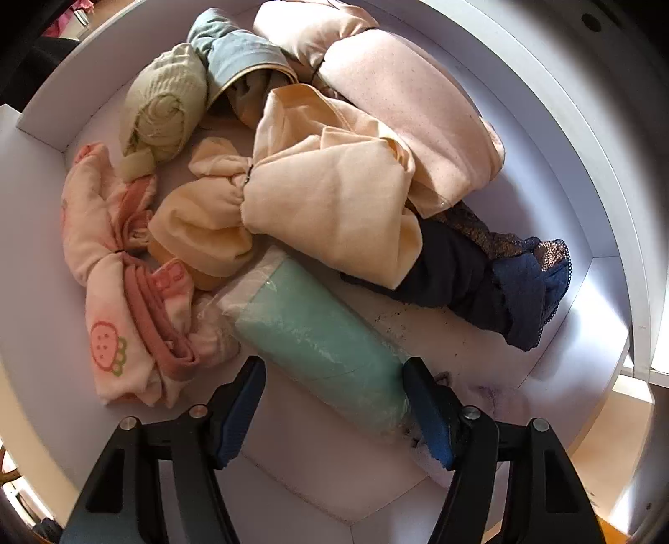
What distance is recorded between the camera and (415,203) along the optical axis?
0.14 meters

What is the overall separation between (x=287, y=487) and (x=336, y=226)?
0.760 ft

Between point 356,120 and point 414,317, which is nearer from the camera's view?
point 356,120

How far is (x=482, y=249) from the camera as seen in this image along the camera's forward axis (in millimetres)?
155

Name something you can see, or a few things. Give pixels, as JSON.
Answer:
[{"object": "mint roll", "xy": [318, 335]}]

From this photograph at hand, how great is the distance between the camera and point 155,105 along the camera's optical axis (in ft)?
0.35

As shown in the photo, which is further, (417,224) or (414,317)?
(414,317)

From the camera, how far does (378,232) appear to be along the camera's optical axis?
0.392 feet

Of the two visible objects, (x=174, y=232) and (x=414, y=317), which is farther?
(x=414, y=317)

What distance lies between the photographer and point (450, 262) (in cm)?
15.2

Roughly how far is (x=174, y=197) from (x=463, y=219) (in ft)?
0.66

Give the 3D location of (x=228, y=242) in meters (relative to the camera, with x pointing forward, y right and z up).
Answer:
(0.166, -0.072, 0.033)

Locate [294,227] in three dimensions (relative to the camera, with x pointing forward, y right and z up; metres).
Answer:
(0.131, -0.020, 0.033)

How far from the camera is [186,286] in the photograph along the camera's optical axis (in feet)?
0.52

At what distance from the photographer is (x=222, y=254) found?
0.16 metres

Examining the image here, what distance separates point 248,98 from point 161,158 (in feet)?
0.31

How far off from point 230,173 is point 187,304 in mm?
95

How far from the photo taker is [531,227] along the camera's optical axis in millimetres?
214
